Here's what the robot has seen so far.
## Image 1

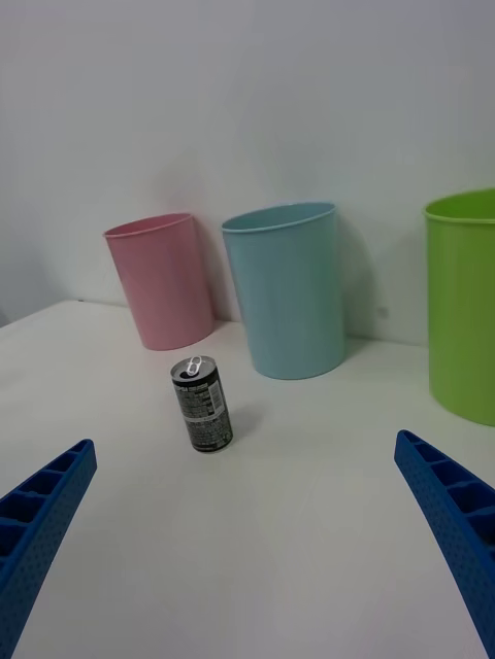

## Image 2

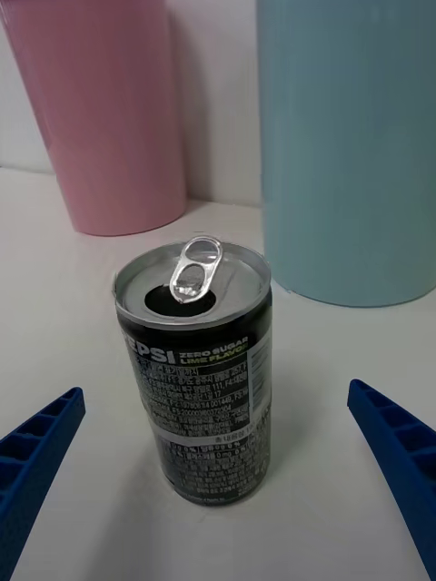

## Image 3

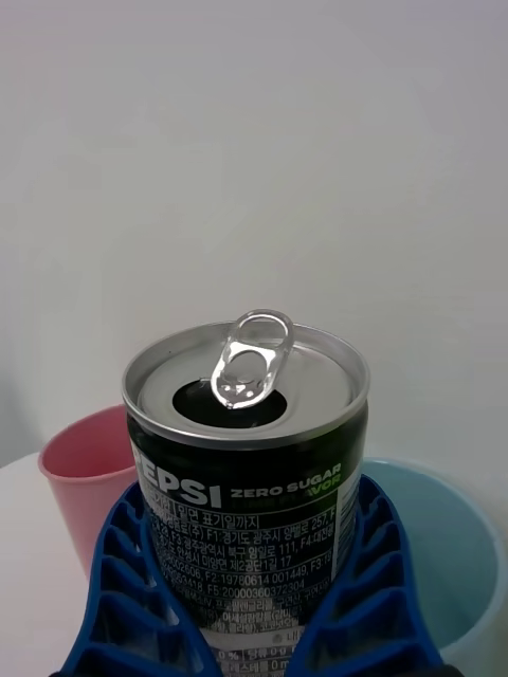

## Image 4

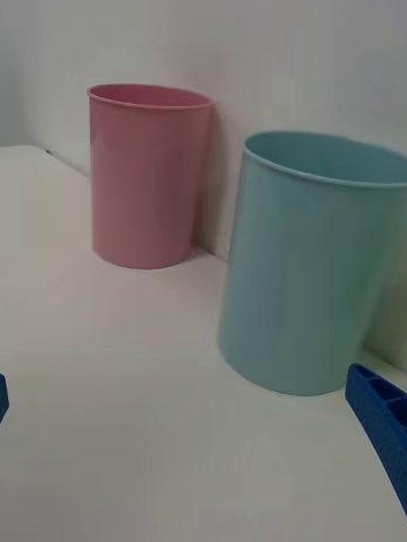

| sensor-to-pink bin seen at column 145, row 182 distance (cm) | 57 |
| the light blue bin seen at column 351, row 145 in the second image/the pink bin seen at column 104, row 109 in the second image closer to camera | light blue bin |
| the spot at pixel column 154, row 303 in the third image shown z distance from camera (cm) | 47 |
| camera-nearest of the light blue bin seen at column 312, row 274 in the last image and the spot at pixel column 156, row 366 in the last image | light blue bin seen at column 312, row 274 in the last image |
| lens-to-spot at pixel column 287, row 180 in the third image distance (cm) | 31 |
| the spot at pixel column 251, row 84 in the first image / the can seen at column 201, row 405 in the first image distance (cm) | 46 |
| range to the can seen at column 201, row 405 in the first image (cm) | 45 |
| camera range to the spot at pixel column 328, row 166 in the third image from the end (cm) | 22 |
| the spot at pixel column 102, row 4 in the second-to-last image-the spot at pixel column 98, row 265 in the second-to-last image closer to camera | spot at pixel column 102, row 4 in the second-to-last image |
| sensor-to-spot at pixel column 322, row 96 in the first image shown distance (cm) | 53 |
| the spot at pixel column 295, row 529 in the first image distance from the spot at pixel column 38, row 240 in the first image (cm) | 106 |
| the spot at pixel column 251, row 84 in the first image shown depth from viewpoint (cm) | 58 |
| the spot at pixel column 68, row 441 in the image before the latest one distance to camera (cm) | 47 |
